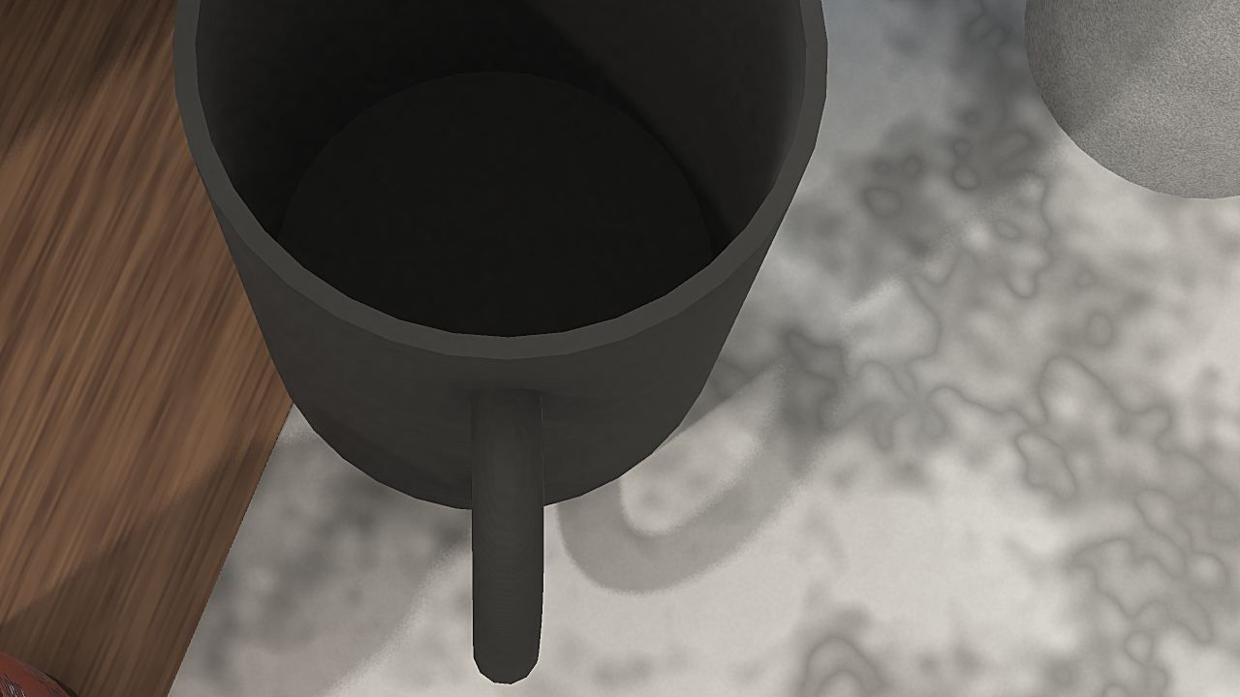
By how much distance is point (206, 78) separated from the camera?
0.269m

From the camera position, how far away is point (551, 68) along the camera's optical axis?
14.52 inches

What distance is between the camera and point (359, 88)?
1.175ft

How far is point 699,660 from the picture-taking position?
1.153 feet

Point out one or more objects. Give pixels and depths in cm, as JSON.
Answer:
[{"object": "mug", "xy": [499, 232], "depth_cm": 36.5}]

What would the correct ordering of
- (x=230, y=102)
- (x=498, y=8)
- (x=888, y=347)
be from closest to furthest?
(x=230, y=102) < (x=498, y=8) < (x=888, y=347)

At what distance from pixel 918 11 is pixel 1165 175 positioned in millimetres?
59

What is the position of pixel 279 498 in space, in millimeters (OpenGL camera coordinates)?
(-62, -27, -354)

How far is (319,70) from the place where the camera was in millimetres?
336

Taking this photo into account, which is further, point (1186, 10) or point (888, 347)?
point (888, 347)

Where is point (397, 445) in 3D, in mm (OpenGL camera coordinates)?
(-36, -16, -314)

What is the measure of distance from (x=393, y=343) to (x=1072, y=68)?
0.173m

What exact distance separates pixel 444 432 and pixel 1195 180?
0.165m

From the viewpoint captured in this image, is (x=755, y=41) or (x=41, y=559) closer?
(x=755, y=41)

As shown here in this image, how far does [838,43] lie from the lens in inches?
15.17

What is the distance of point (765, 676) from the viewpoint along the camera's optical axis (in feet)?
1.153

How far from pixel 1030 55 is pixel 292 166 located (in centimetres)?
14.8

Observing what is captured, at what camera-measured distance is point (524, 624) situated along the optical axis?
0.269 metres
